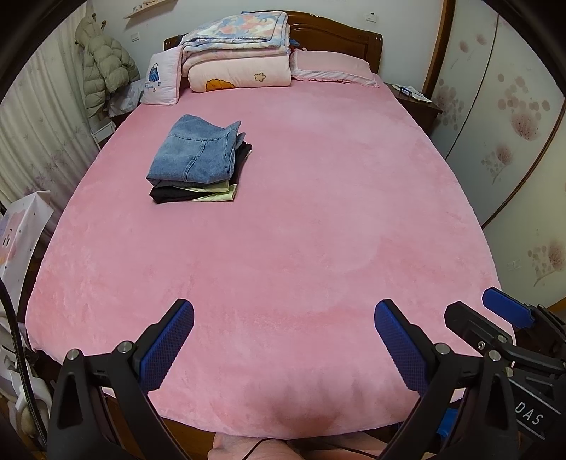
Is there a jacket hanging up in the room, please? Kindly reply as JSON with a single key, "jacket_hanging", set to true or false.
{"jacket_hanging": true}

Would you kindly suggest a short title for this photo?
Gripper view of a tidy bedroom

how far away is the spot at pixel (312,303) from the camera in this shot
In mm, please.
Roughly 416 mm

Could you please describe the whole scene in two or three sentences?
A large bed with a pink cover and a dark wooden headboard fills most of a bedroom, with folded bedding and pillows at its far end and a small stack of folded clothes, denim on top, towards the left. Curtains and a hanging pale green puffy jacket are on the left, while panels with a floral pattern stand on the right. Black gripper jaws with blue pads reach in from the bottom of the view.

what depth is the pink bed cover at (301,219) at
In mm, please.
Roughly 533 mm

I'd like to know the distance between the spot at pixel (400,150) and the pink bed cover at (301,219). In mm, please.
Roughly 564 mm

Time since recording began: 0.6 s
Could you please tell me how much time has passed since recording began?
0.6 seconds have passed since recording began.

